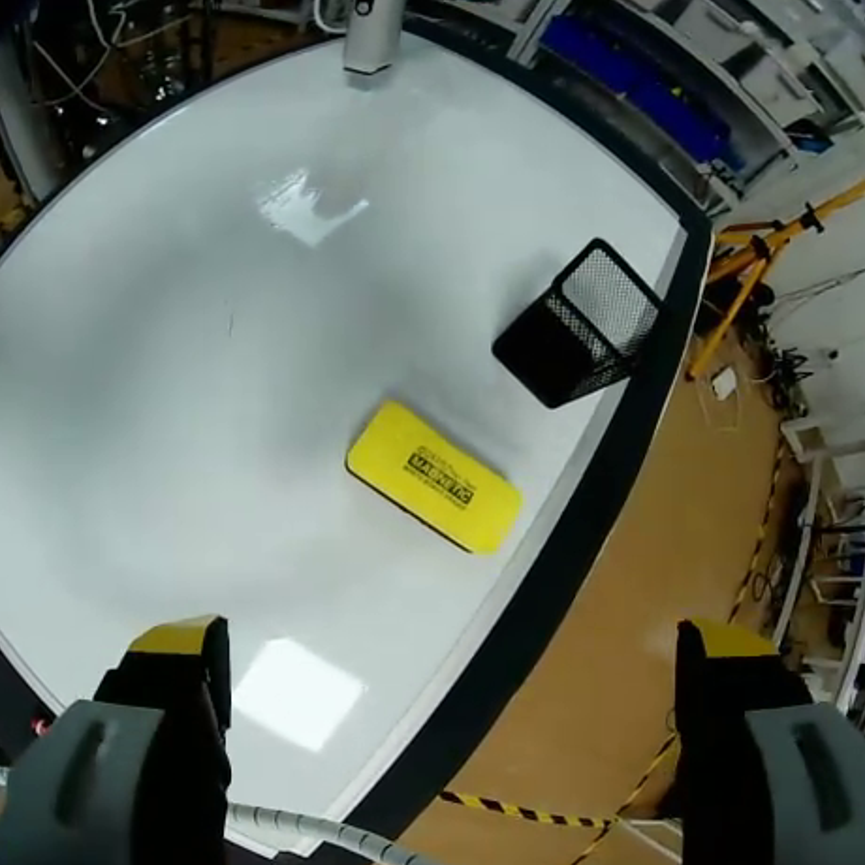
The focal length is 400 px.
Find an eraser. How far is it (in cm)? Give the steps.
Pixel: (435, 476)
Opposite edges: (361, 428), (510, 530)
Size in pixels = sqrt((510 - 361)**2 + (530 - 428)**2) = 181 px
Actual size ~ 11.3 cm
Depth = focal length * actual size / size in pixels = 400 * 11.3 / 181 = 25.0 cm
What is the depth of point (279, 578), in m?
0.22
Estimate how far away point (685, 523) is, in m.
1.39
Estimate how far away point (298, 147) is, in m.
0.27
